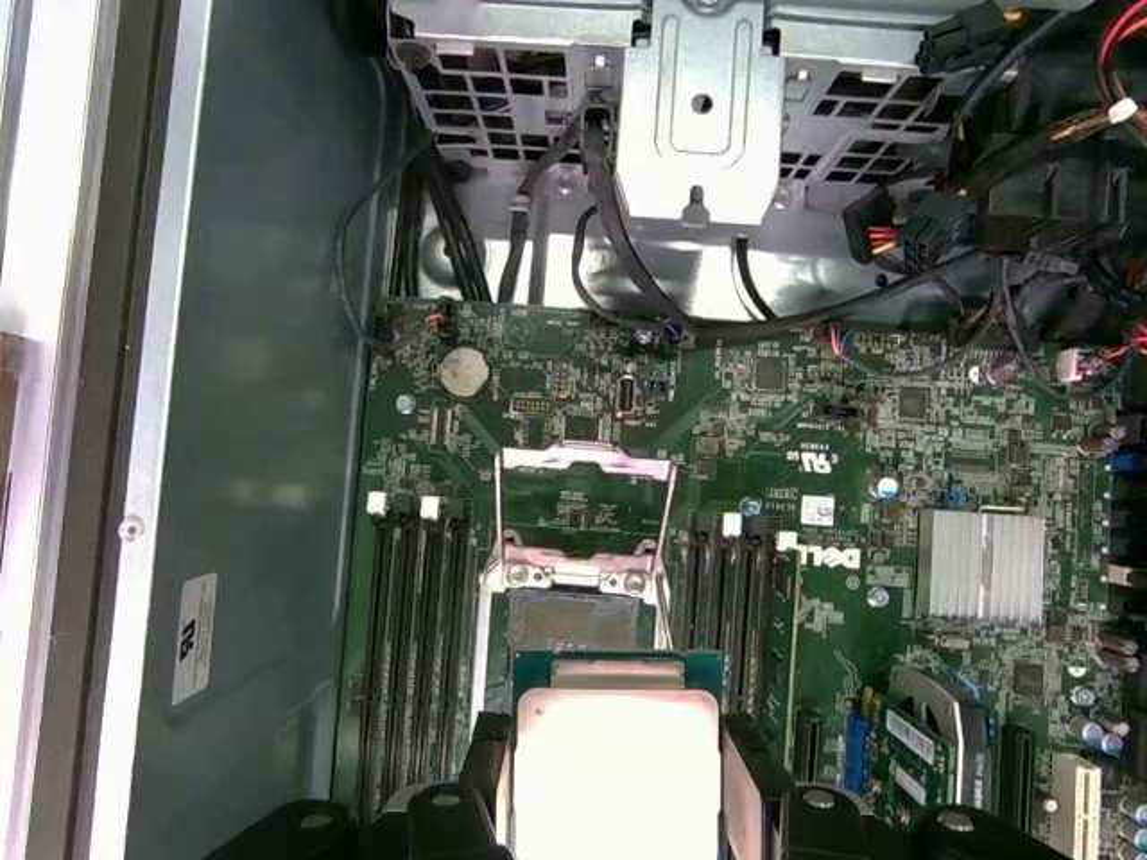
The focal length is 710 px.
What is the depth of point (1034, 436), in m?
0.283
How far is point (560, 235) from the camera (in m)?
0.306
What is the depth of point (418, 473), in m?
0.287
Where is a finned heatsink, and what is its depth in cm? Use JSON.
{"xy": [983, 567], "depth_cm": 27.1}
